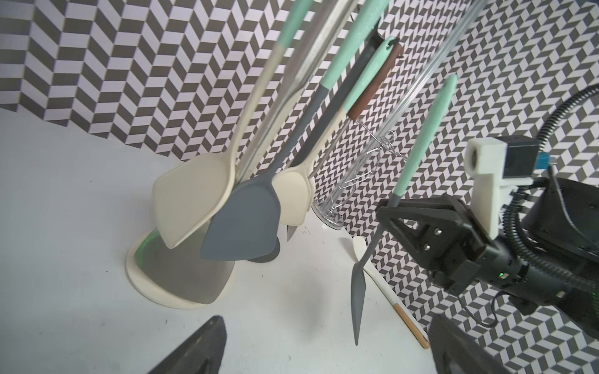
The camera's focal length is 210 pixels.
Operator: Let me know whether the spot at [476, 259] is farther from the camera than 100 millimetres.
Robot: Yes.
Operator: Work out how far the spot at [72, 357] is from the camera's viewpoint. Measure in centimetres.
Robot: 18.2
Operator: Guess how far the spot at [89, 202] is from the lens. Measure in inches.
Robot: 11.3
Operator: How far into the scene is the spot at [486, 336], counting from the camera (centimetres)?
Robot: 61.7
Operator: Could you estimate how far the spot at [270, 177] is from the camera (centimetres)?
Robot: 24.3
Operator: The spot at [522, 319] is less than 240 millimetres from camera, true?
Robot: No.
